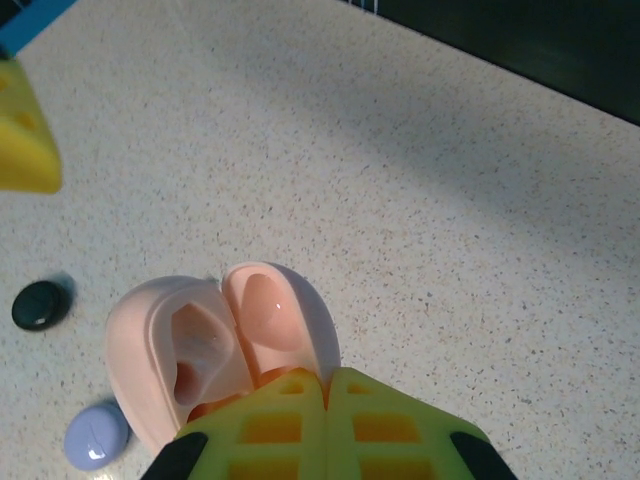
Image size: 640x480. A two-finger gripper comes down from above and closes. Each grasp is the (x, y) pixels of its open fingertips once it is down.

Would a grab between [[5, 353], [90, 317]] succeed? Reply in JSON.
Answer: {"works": false, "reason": "slips"}

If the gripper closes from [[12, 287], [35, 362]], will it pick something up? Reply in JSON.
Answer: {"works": false, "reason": "slips"}

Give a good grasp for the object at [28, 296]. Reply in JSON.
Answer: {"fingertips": [[29, 343], [61, 274]]}

